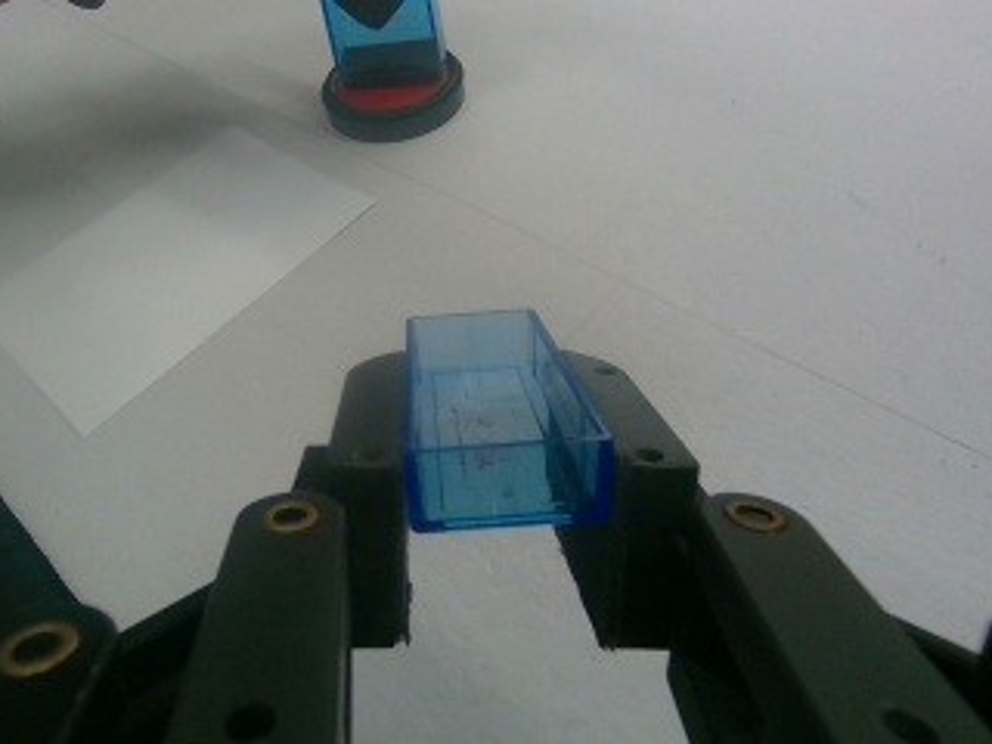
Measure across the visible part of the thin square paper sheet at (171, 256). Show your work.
True size ≈ 14.6 cm
Edges: (29, 370), (293, 159)
Size in the image = √((293 - 29)² + (370 - 159)²) = 338 px
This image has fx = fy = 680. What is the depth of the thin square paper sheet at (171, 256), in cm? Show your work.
Distance from the camera = focal length × true size / size in the image = 680 × 14.6 / 338 = 29.4 cm
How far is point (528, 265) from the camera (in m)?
0.256
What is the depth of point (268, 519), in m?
0.071
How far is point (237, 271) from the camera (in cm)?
27.6
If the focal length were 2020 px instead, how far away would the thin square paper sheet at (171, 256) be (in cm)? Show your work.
Distance from the camera = focal length × true size / size in the image = 2020 × 14.6 / 338 = 87.3 cm
